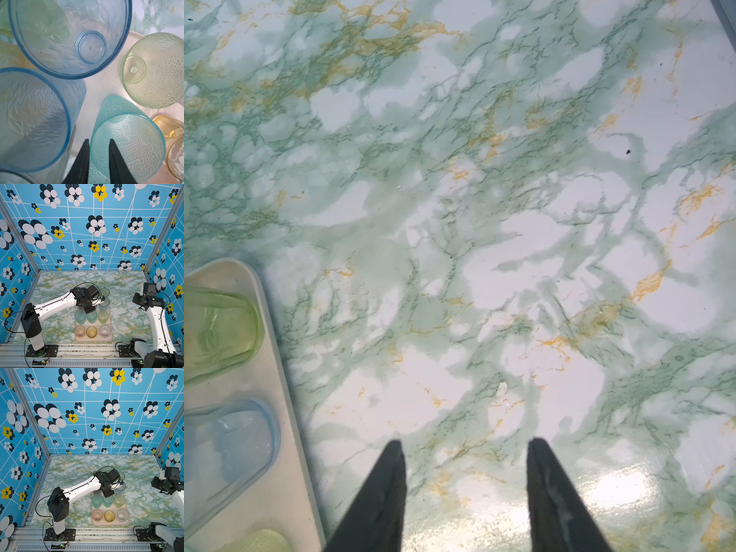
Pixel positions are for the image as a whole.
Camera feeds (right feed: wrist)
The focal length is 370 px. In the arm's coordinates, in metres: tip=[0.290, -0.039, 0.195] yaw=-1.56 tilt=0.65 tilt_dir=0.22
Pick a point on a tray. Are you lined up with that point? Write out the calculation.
Tray: at (279, 386)
Where the gripper would land if it went straight down: (495, 368)
Offset right in the image ≈ -0.173 m
Offset up in the image ≈ -0.017 m
Image right, in the arm's axes = (cos(yaw), sin(yaw)) = (cos(-1.56), sin(-1.56)) = (0.011, -1.000)
Image up, in the arm's axes = (-sin(yaw), cos(yaw)) = (1.000, 0.011)
Move = offset right × image right + offset up × image up = -0.173 × (0.011, -1.000) + (-0.017) × (1.000, 0.011) = (-0.019, 0.173) m
New position = tip + move = (0.290, -0.039) + (-0.019, 0.173) = (0.271, 0.134) m
Length of the move = √((-0.019)² + 0.173²) = 0.174 m
Lined up (within 0.02 m)? 0.174 ≥ 0.02, so no
